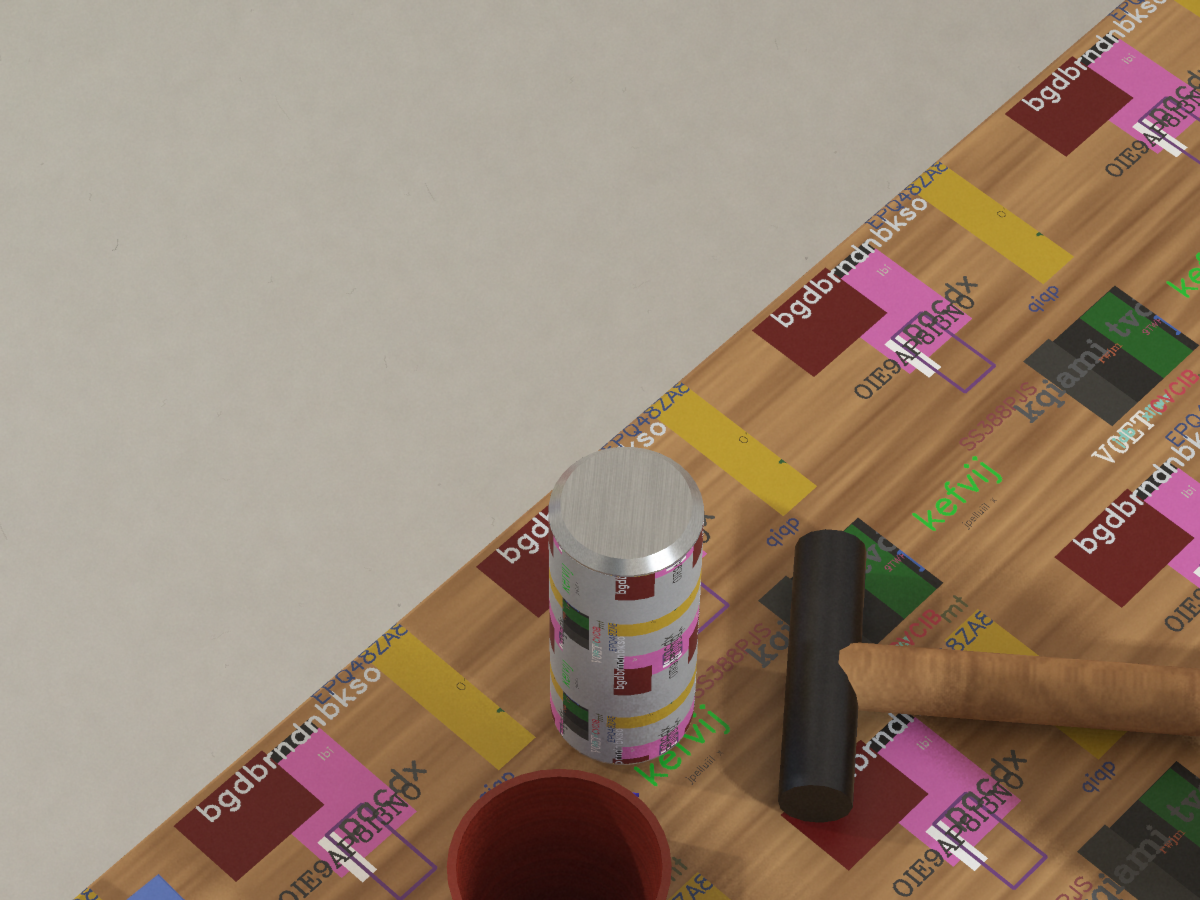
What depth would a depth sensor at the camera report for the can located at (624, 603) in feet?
roughly 4.2 ft
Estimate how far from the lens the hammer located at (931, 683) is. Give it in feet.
roughly 4.5 ft
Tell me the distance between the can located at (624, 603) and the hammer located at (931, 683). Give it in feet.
roughly 0.5 ft
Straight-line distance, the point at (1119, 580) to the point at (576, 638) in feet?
roughly 0.8 ft
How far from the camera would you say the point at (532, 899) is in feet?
roughly 4.2 ft
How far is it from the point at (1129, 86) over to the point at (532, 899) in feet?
roughly 1.5 ft
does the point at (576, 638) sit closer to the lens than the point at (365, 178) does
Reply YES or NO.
YES
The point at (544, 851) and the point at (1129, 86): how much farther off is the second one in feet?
roughly 0.9 ft
